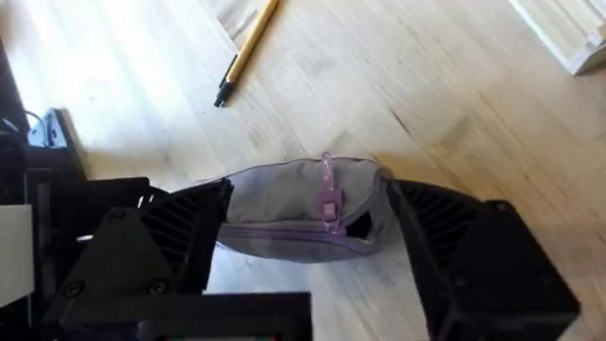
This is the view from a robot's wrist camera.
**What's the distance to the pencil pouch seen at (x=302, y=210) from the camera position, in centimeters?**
approx. 25.8 centimeters

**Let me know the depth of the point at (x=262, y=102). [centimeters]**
approx. 38.7 centimeters

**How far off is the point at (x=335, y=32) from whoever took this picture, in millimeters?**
approx. 362 millimeters

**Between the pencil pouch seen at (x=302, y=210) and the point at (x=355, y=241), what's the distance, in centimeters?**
approx. 4.4 centimeters

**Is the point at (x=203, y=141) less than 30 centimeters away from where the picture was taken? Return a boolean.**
false

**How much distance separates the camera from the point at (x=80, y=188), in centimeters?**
approx. 26.5 centimeters

